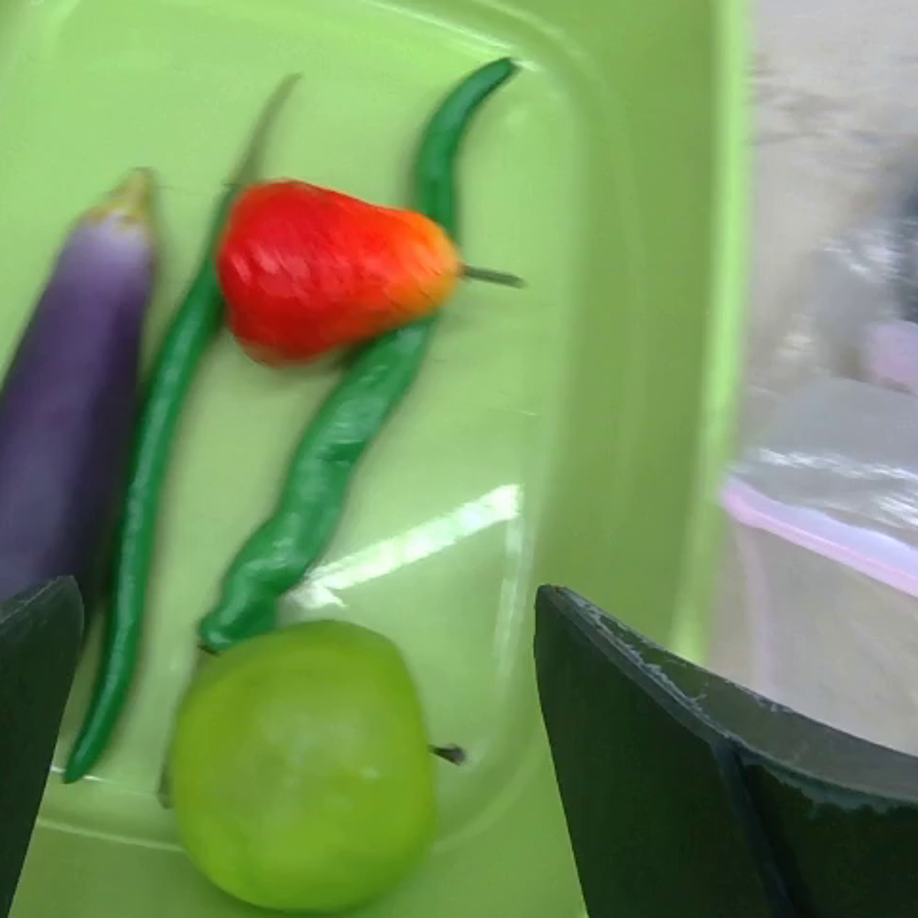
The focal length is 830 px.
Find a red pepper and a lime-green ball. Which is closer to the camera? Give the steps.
Red pepper: pixel (327, 268), depth ≈ 25.3 cm
Lime-green ball: pixel (299, 765), depth ≈ 20.4 cm
Compare the depths: 20.4 < 25.3
Answer: lime-green ball
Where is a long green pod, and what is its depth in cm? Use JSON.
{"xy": [337, 431], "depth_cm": 27.5}
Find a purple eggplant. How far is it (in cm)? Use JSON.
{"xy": [41, 431], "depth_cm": 25.0}
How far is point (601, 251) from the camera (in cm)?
30.6
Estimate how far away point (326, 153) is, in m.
0.32
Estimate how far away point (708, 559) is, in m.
0.22
